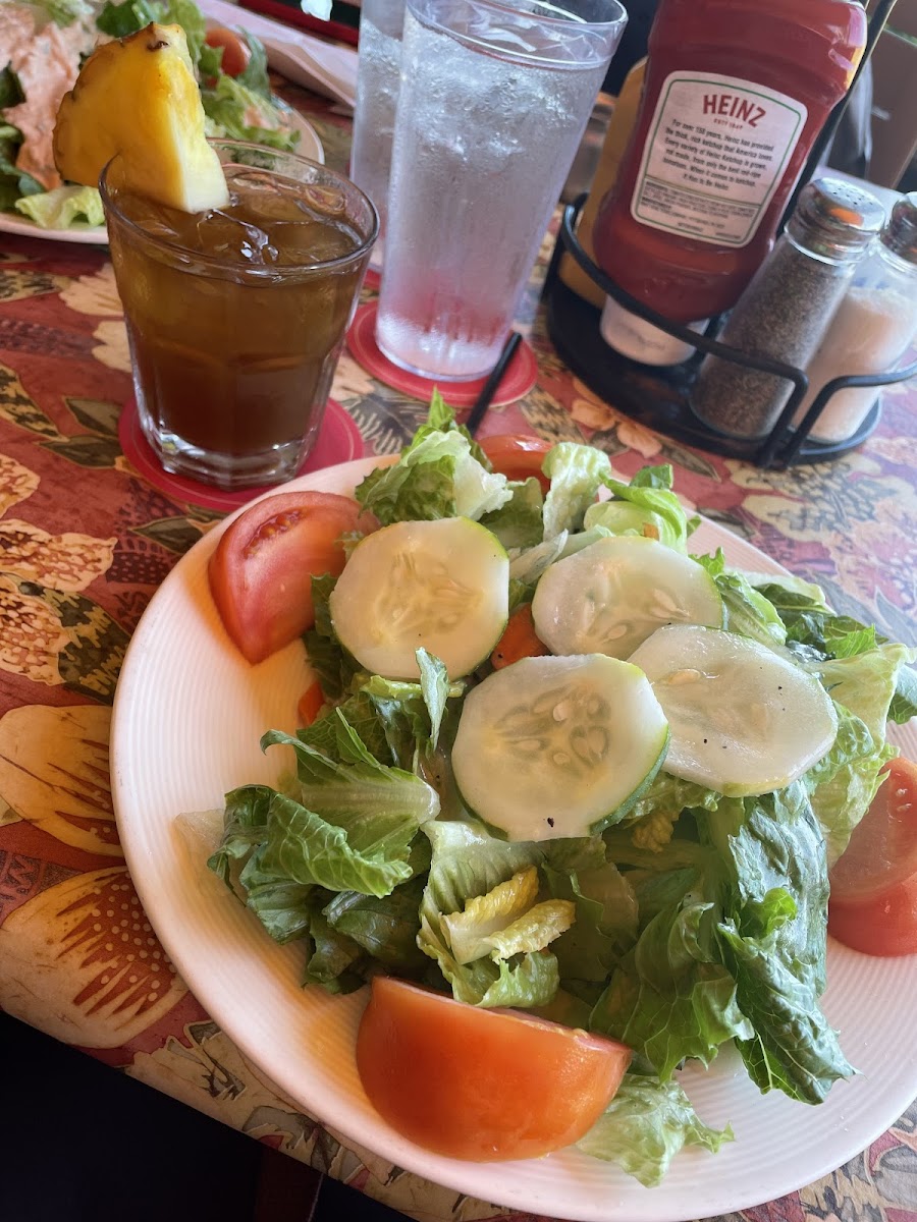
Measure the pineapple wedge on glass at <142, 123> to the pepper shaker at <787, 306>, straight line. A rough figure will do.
25 centimetres
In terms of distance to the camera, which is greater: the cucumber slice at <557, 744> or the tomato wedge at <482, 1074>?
the cucumber slice
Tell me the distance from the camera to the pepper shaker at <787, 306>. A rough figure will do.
44 centimetres
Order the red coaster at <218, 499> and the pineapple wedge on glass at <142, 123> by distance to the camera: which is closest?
the pineapple wedge on glass
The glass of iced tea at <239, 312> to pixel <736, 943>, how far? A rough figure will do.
22 centimetres
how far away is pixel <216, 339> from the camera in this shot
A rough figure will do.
34 centimetres
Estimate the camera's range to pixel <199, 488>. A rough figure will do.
38 centimetres
